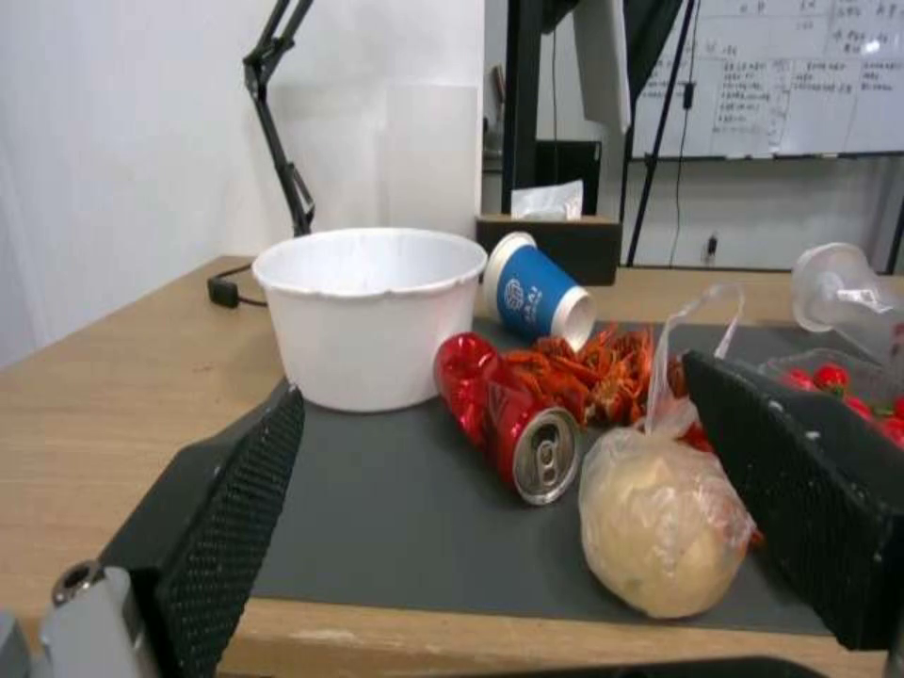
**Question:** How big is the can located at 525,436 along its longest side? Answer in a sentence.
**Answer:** Along its longest axis, the can located at 525,436 measures 13.1 centimetres.

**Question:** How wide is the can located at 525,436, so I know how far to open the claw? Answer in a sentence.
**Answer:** The real width of the can located at 525,436 is roughly 5.4 centimetres.

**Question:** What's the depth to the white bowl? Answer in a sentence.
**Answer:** In this image, the depth of the white bowl is roughly 35.9 centimetres.

